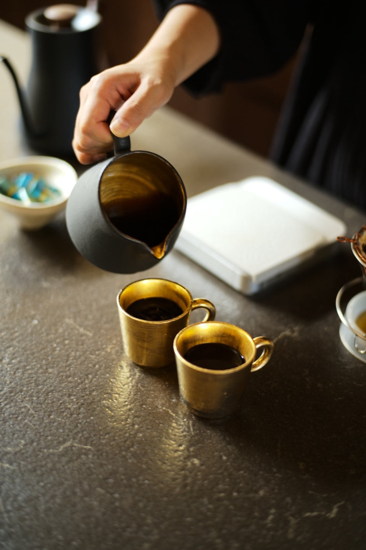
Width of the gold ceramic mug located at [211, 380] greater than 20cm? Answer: no
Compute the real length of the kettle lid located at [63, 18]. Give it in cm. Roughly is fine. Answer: 9cm
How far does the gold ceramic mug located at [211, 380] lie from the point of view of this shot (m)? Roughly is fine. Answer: 0.68m
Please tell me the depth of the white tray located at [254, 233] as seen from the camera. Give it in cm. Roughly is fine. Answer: 89cm
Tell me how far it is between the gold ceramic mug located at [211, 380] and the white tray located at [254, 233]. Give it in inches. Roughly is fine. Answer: 10in
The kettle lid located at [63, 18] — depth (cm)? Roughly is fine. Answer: 100cm
